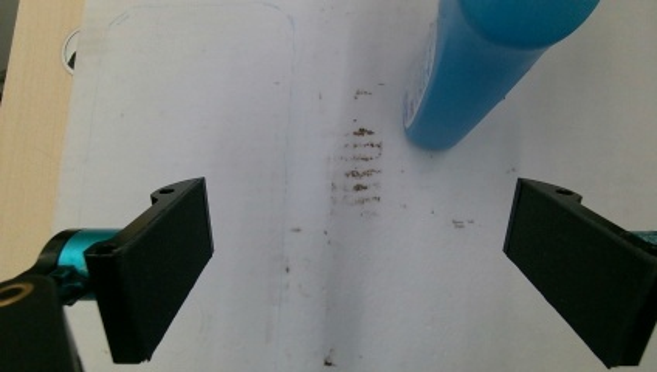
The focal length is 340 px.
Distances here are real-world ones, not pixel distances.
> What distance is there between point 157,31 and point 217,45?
They're about 2.4 inches apart.
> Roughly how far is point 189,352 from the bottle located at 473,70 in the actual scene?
roughly 10.9 inches
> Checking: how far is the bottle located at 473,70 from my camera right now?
The bottle located at 473,70 sits about 5.7 inches away.
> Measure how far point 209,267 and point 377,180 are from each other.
It comes to 6.0 inches.
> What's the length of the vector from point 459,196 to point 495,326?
It's about 3.9 inches.
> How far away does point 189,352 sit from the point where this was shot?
I'd say 10.4 inches.
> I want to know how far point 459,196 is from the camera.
The camera is 10.3 inches from point 459,196.
